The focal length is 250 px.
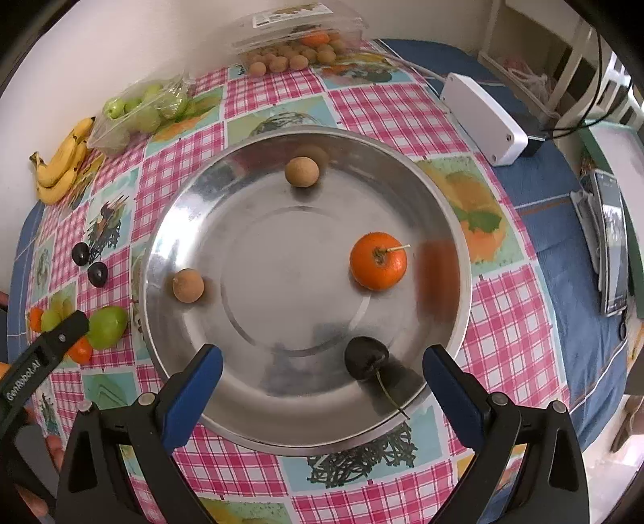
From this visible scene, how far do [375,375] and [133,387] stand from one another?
0.217m

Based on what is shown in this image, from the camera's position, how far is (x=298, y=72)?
0.255 m

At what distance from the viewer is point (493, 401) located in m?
0.060

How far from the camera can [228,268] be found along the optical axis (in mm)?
186

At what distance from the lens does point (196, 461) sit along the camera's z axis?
0.143 meters

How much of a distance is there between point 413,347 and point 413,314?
0.074 ft

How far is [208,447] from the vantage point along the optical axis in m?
0.147

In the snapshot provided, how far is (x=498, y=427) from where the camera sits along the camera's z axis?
49 millimetres

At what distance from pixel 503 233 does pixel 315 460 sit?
23.8 cm

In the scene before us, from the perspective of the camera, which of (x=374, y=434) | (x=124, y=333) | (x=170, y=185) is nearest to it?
(x=374, y=434)

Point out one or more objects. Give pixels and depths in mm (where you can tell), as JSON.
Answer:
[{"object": "white box", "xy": [483, 117], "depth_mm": 172}, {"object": "dark cherry", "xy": [366, 356], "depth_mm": 141}, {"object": "phone", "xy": [612, 249]}, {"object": "tangerine", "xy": [378, 265], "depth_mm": 144}, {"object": "metal plate", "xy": [281, 249], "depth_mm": 186}]

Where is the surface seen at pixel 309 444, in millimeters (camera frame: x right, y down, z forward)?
(-7, 96, 118)

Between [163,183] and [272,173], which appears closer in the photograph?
[272,173]

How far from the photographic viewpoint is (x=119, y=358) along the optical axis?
175mm

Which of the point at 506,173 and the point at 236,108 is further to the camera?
the point at 236,108

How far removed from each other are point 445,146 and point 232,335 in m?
0.260

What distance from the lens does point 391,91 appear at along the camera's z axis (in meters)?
0.225

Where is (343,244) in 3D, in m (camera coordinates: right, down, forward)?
(0.017, -0.024, 0.182)
